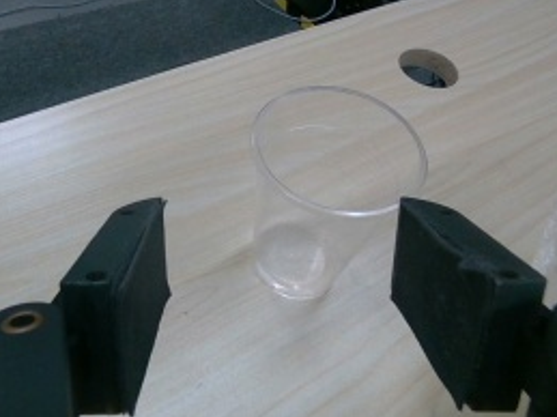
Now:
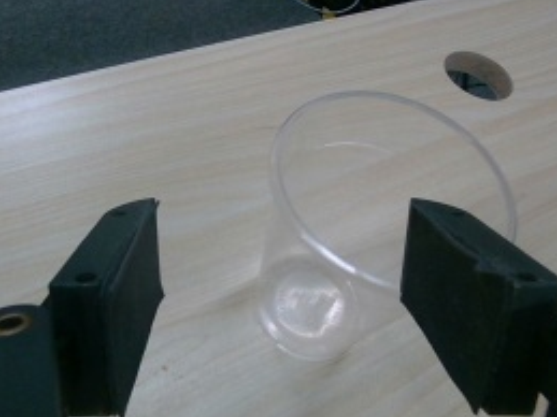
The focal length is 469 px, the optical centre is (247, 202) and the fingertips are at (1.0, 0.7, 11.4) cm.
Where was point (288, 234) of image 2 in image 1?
[275, 206]
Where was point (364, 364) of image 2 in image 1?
[343, 299]
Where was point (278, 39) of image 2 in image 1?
[259, 51]
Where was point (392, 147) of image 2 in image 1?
[353, 132]
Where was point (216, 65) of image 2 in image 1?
[203, 78]
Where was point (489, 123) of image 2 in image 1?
[437, 107]
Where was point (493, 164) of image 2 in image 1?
[421, 146]
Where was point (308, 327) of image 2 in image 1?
[297, 276]
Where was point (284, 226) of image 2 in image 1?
[271, 200]
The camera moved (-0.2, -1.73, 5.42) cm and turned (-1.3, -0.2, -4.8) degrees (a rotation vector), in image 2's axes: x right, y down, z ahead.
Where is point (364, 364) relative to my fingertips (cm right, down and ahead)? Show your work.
In image 1: (343, 299)
Lens distortion: small
Without the rotation = (343, 299) rotated by (1.3, 0.2, 4.8) degrees = (336, 296)
Parallax in y = 296 - 364 = -68 px
Pixels from centre = 296 - 202 = 94 px
Depth = (focal length × move down - pixels from centre × move ahead) / parallax = (469 × (-1.73) - 94 × 5.42) / (-68) = (-811.37 - 509.48) / (-68) = -1320.85 / (-68) = 19.4 cm
Right of the camera = (x - centre x) × depth / focal length = (364 - 247) × 19.4 / 469 = 4.8 cm
Down from the camera = (y - centre y) × depth / focal length = (364 - 202) × 19.4 / 469 = 6.7 cm
From the fingertips = (right, down, depth) - fingertips = (4.8, 6.7, 19.4) - (1.0, 0.7, 11.4) = (3.8, 6.0, 8.0) cm
Between the fingers? no
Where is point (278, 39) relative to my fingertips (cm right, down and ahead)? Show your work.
In image 1: (259, 51)
Lens distortion: small
Without the rotation = (259, 51) rotated by (1.3, 0.2, 4.8) degrees = (274, 41)
Parallax in x = 274 - 278 = -4 px, too small to triangulate
Depth ≈ 31.0 cm
Right of the camera = (x - centre x) × depth / focal length = (278 - 247) × 31.0 / 469 = 2.0 cm
Down from the camera = (y - centre y) × depth / focal length = (39 - 202) × 31.0 / 469 = -10.8 cm
From the fingertips = (right, down, depth) - fingertips = (2.0, -10.8, 31.0) - (1.0, 0.7, 11.4) = (1.0, -11.5, 19.6) cm
Between the fingers? no
